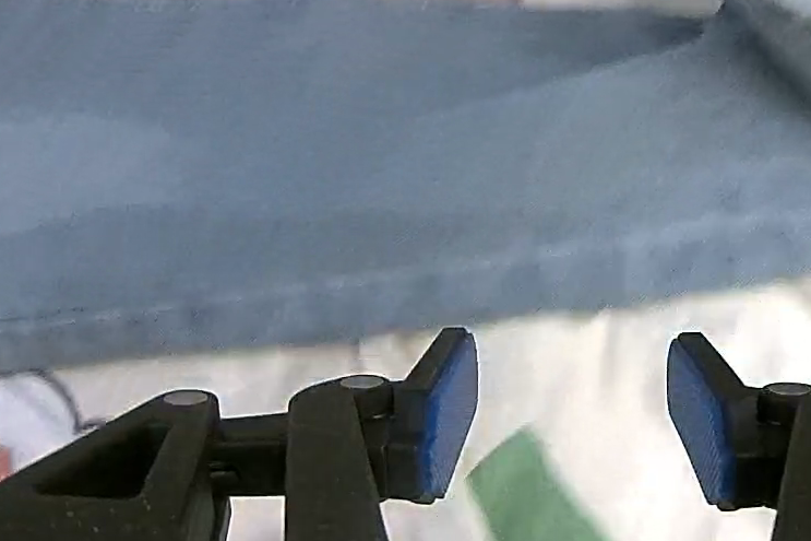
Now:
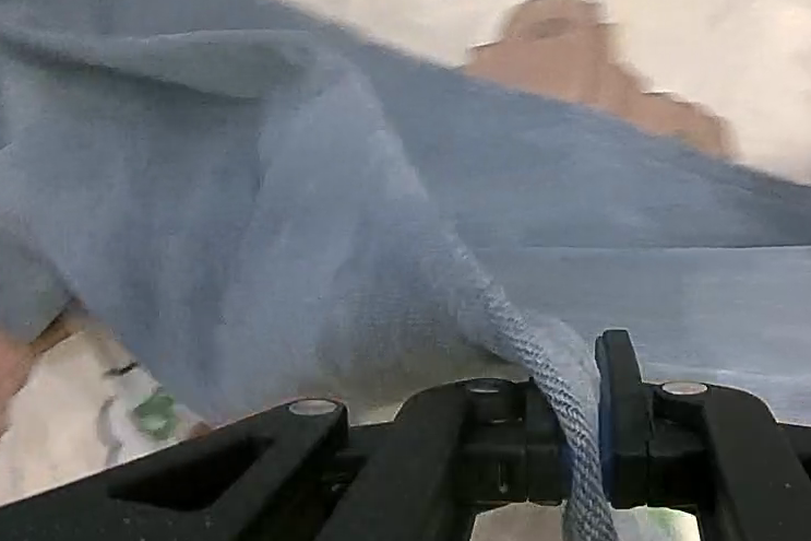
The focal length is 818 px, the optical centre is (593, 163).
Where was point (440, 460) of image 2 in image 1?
on the gripper
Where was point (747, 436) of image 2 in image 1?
on the gripper
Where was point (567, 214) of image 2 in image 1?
[331, 115]
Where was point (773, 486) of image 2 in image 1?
on the gripper
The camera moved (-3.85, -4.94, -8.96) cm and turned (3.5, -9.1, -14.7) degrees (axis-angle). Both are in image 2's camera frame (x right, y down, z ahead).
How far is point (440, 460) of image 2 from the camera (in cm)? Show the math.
In image 1: it moves with the camera, so can't triangulate
Estimated depth ≈ 7.8 cm
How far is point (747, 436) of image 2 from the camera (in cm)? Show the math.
In image 1: it moves with the camera, so can't triangulate
Estimated depth ≈ 8.6 cm
